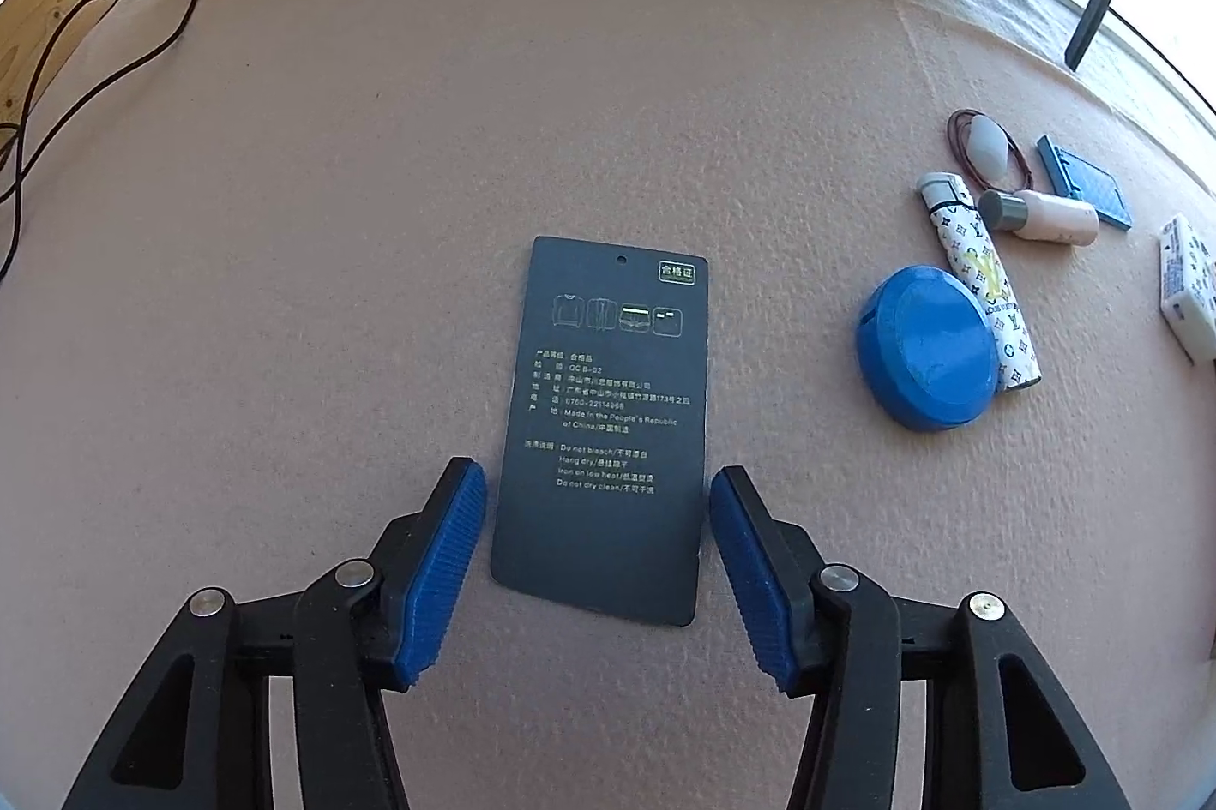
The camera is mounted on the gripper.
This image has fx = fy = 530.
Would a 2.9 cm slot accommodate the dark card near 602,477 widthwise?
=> No.
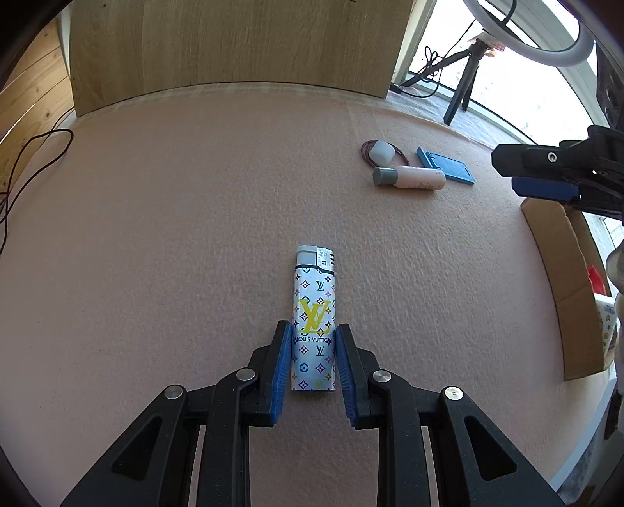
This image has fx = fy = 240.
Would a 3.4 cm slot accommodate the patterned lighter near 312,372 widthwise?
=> Yes.
